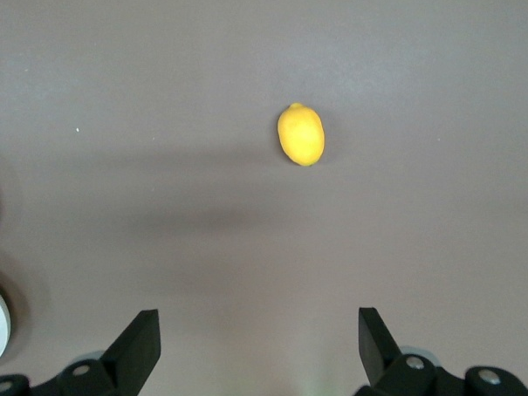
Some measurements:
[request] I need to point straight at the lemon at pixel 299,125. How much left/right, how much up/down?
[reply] right: 4.0 cm, then up: 11.7 cm
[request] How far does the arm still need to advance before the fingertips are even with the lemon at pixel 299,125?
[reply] 33.5 cm
